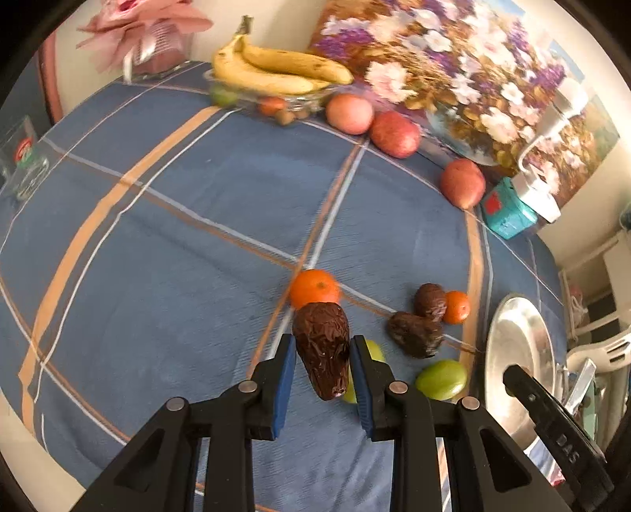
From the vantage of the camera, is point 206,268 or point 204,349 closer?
point 204,349

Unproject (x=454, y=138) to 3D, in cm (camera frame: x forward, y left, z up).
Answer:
(31.8, -23.2, 23.6)

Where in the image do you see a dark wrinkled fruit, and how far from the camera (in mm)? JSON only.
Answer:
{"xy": [323, 347], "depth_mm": 114}

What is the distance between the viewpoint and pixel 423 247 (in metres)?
0.263

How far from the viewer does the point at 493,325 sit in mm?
217

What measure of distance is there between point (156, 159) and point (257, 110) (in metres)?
0.155

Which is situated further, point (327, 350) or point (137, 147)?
point (137, 147)

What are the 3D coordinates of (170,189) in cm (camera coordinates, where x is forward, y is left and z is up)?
(20.4, 15.2, 9.0)

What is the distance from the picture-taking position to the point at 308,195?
9.69 inches

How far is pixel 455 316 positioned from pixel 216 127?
0.364m

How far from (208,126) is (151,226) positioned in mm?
168

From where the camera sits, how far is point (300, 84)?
246mm

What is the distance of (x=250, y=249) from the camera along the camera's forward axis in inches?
8.07

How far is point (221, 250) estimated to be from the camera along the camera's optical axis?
19.7 cm

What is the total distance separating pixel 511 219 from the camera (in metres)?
0.304

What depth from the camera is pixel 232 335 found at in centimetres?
17.4

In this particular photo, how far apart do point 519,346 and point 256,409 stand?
384 millimetres

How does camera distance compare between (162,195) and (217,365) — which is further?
(162,195)

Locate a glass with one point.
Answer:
(24, 166)
